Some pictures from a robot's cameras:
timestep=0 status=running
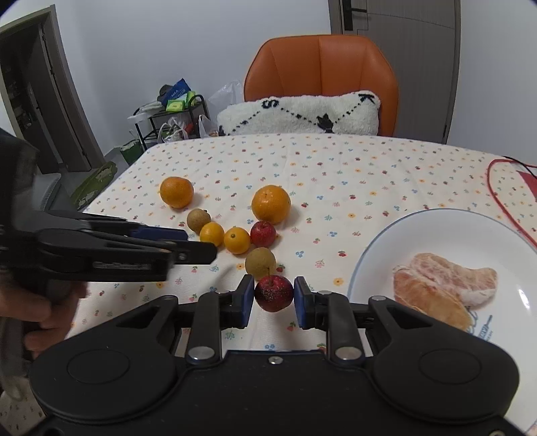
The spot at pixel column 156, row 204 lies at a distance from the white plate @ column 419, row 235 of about 13 inches.
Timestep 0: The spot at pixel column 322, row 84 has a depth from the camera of 29 inches.
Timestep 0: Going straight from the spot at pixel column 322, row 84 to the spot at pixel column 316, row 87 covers 1 inch.
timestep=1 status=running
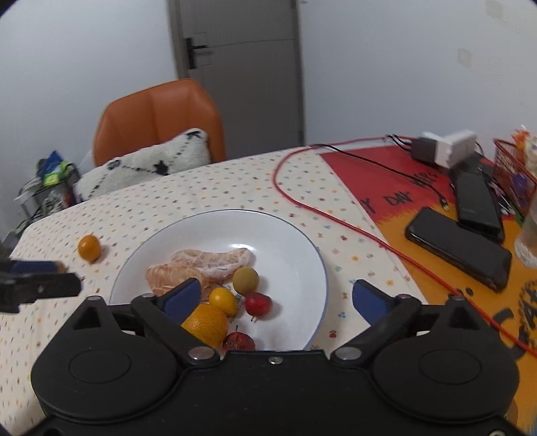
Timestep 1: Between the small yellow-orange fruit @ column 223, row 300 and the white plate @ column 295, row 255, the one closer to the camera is the small yellow-orange fruit.
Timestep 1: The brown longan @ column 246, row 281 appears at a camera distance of 9 inches.
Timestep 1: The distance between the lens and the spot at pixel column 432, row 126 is 27 inches.
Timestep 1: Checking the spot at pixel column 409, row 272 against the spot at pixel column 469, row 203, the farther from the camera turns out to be the spot at pixel column 469, row 203.
